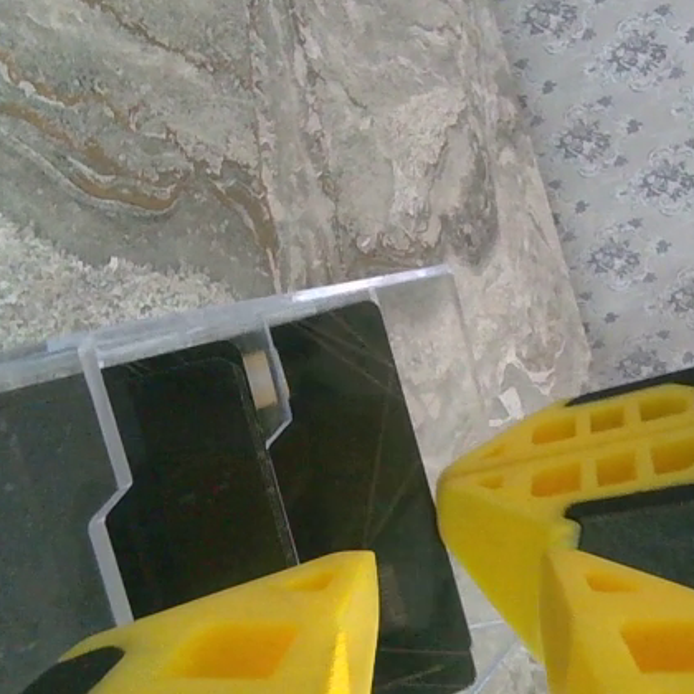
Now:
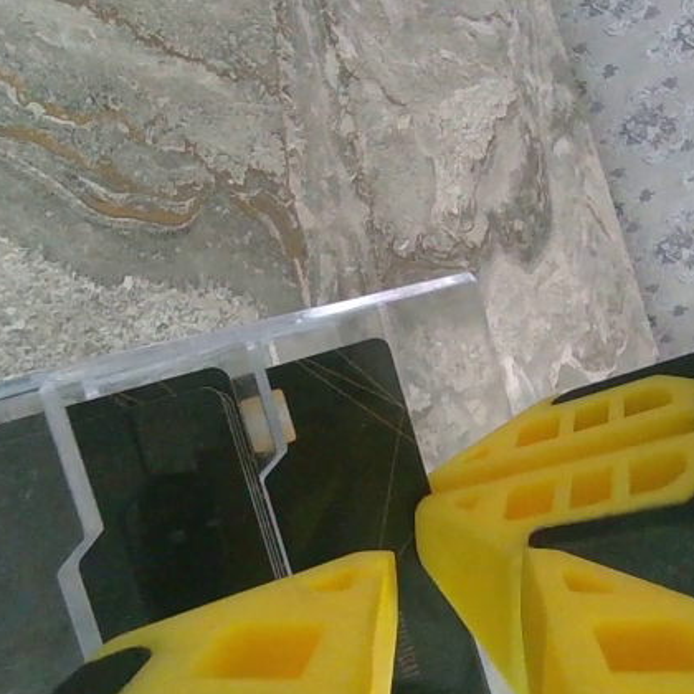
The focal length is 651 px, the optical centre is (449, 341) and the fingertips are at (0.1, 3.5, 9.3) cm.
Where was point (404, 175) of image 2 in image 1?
[365, 175]
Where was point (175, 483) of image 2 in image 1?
[189, 447]
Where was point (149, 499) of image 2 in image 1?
[164, 462]
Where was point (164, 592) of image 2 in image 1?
[176, 551]
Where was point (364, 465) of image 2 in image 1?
[355, 442]
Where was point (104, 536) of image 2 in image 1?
[133, 489]
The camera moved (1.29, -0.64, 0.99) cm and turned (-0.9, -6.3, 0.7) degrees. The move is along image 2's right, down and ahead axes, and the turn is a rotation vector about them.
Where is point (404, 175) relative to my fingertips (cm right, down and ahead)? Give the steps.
Match in image 1: (365, 175)
Lens distortion: small
Without the rotation = (365, 175) rotated by (0.9, 6.3, -0.7) degrees = (435, 166)
Shift in x = 435 - 404 = 31 px
Pixels from centre = 435 - 449 = -14 px
Depth = (focal length · move right - pixels from centre · move ahead) / shift = (651 · 1.29 - (-14) · 0.99) / 31 = (839.79 - (-13.86)) / 31 = 853.65 / 31 = 27.5 cm
Right of the camera = (x - centre x) · depth / focal length = (404 - 449) · 27.5 / 651 = -1.9 cm
Down from the camera = (y - centre y) · depth / focal length = (175 - 341) · 27.5 / 651 = -7.0 cm
Offset = (right, down, depth) - fingertips = (-1.9, -7.0, 27.5) - (0.1, 3.5, 9.3) = (-2.0, -10.5, 18.2) cm
Is that point where the fingertips would close? no
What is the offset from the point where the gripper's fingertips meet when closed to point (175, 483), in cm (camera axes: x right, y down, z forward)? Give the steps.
Match in image 1: (189, 447)
Lens distortion: small
Without the rotation = (189, 447) rotated by (0.9, 6.3, -0.7) degrees = (271, 435)
Shift in x = 271 - 175 = 96 px
Pixels from centre = 271 - 449 = -178 px
Depth = (focal length · move right - pixels from centre · move ahead) / shift = (651 · 1.29 - (-178) · 0.99) / 96 = (839.79 - (-176.22)) / 96 = 1016.01 / 96 = 10.6 cm
Right of the camera = (x - centre x) · depth / focal length = (175 - 449) · 10.6 / 651 = -4.5 cm
Down from the camera = (y - centre y) · depth / focal length = (483 - 341) · 10.6 / 651 = 2.3 cm
Offset = (right, down, depth) - fingertips = (-4.5, 2.3, 10.6) - (0.1, 3.5, 9.3) = (-4.6, -1.2, 1.3) cm
Is that point where the fingertips would close? no
